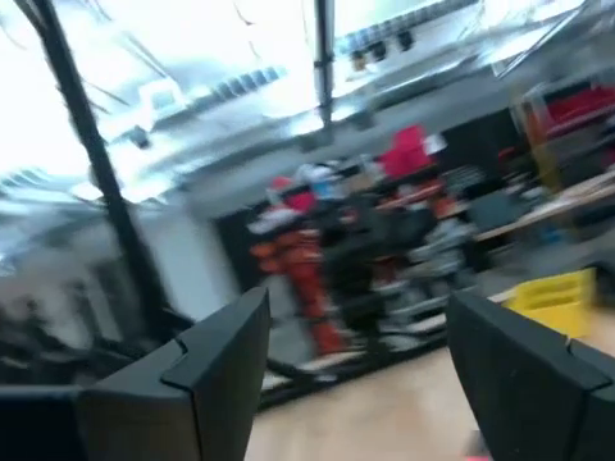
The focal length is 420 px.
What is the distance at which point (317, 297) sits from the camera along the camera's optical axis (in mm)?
2758

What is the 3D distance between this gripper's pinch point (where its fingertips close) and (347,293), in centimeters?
64.4

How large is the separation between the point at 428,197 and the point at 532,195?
798 millimetres

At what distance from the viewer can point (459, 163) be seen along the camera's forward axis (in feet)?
12.84

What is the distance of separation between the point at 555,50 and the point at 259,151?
3.13m

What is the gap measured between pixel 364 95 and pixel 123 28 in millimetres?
2191

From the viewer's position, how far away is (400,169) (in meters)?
2.31

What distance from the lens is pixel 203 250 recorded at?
13.751 feet

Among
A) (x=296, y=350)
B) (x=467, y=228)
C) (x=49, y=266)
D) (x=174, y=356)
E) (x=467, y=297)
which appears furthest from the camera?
(x=49, y=266)

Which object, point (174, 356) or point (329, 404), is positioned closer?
point (174, 356)

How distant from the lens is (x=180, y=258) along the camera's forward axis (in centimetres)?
420.1

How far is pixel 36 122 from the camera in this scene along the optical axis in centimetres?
310.7

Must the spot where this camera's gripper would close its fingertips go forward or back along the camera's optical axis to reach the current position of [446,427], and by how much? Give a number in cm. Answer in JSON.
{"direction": "forward", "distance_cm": 38.7}

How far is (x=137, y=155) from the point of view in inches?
151.52

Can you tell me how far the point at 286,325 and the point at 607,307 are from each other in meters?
2.36

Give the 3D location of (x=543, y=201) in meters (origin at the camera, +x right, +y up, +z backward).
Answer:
(1.351, 0.164, -2.333)

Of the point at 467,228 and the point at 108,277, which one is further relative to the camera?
the point at 108,277

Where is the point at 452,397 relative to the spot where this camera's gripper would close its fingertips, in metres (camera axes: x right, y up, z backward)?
(0.186, -0.208, -0.448)

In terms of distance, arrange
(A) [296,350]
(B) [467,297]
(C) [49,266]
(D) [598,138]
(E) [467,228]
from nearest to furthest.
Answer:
(B) [467,297] → (E) [467,228] → (A) [296,350] → (D) [598,138] → (C) [49,266]

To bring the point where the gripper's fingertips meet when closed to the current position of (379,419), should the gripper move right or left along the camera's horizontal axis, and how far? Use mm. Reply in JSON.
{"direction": "right", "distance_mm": 88}

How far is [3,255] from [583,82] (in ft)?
19.13

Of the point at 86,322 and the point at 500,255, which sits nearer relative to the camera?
the point at 500,255

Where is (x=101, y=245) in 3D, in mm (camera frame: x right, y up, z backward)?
(-1961, -142, -3987)

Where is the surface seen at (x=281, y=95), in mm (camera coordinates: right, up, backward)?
(-235, 1225, -3779)

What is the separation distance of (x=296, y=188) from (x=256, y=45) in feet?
4.19

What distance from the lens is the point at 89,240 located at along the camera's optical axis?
397.2 centimetres

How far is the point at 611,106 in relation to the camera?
382.3 cm
